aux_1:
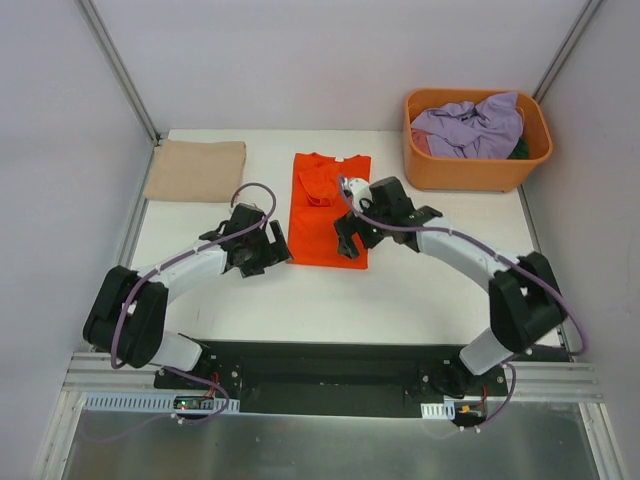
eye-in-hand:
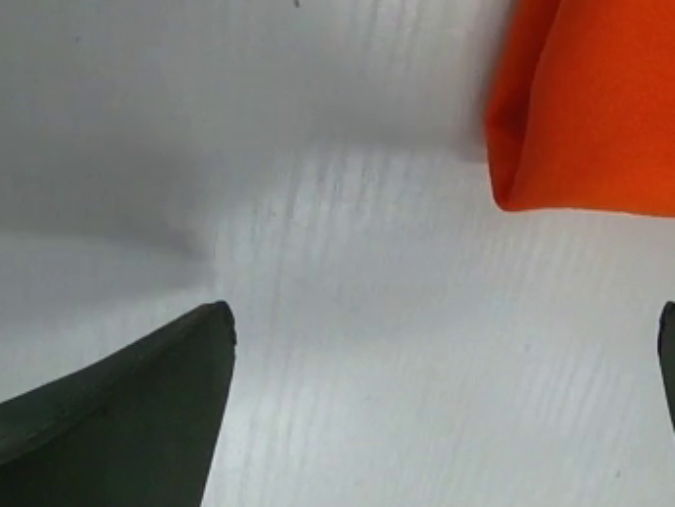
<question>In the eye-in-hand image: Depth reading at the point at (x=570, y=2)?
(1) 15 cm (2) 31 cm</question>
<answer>1</answer>
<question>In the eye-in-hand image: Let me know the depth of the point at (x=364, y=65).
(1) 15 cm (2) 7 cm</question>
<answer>1</answer>
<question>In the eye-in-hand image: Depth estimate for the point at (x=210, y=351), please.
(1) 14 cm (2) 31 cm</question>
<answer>1</answer>
